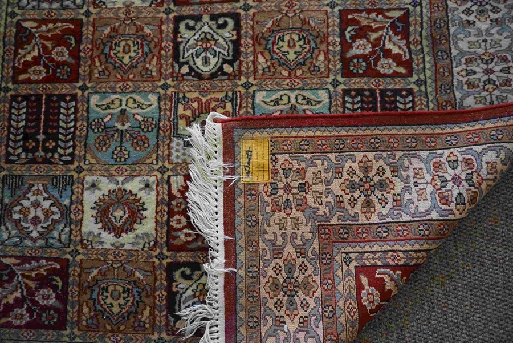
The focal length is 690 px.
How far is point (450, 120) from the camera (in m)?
1.371
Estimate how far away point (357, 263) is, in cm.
133.0
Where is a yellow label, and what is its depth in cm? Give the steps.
Position in the image: (256, 160)
Endpoints: (255, 182), (256, 138)
Size in the image = √((256 − 255)² + (182 − 138)²) = 44 px
Actual size ≈ 8.8 cm
Depth = focal length × actual size / size in the image = 690 × 8.8 / 44 = 138.0 cm
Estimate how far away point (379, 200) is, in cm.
135.1
